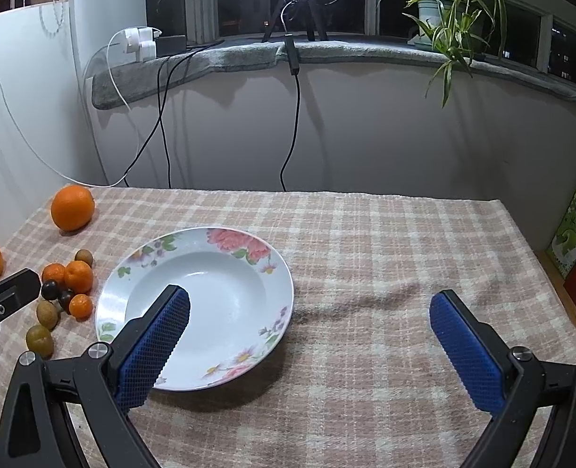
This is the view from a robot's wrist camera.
Does the surface at column 159, row 150 fall at a range of less than 36 cm from the camera? Reply YES or NO. -> NO
Does the surface at column 237, row 47 fall at a range of less than 23 cm from the camera? Reply YES or NO. -> NO
Does the surface at column 339, row 138 fall at a range of less than 110 cm from the camera? Reply YES or NO. -> YES
Does the surface at column 437, row 17 fall at a range of less than 27 cm from the camera? Reply YES or NO. -> NO
Does the surface at column 236, row 125 fall at a range of less than 70 cm from the camera? Reply YES or NO. -> YES
